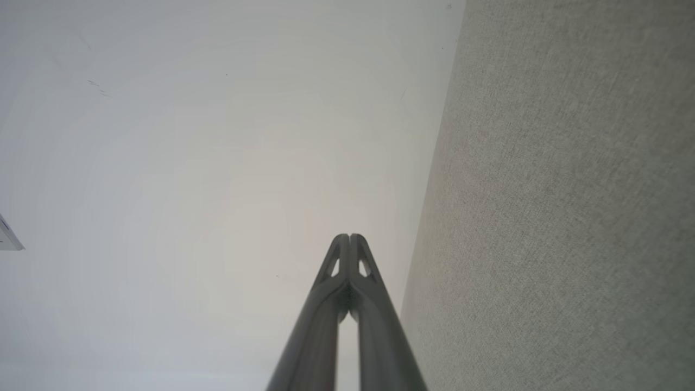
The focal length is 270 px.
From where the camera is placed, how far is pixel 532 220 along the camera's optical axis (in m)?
0.175

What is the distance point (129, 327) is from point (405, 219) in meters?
0.895

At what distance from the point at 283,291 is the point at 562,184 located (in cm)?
74.5

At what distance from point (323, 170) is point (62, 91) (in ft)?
1.713

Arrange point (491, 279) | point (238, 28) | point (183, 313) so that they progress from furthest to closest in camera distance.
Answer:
point (183, 313) > point (238, 28) > point (491, 279)

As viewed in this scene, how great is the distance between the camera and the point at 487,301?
22.6 centimetres

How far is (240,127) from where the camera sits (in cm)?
55.2

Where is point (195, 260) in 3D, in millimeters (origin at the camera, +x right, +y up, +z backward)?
(-395, -175, -698)

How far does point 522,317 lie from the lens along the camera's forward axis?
0.183 meters

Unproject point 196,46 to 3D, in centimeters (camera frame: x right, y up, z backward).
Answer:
(-27.3, 26.7, -48.0)

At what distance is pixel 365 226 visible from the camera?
0.678 meters

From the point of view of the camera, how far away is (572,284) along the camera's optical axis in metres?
0.145

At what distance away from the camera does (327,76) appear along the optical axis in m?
0.519

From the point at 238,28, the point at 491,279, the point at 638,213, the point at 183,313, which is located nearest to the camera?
the point at 638,213

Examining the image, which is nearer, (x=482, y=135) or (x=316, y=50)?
(x=482, y=135)

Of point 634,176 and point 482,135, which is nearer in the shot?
point 634,176

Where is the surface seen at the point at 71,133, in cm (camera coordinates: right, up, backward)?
(-56.7, 12.4, -53.2)

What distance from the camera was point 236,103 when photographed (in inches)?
20.86

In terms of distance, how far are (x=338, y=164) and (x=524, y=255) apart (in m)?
0.457

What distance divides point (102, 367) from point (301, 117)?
103.3 cm

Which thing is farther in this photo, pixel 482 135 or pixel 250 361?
pixel 250 361

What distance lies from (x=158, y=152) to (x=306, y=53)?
0.374 metres

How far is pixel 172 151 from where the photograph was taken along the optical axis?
0.564 metres
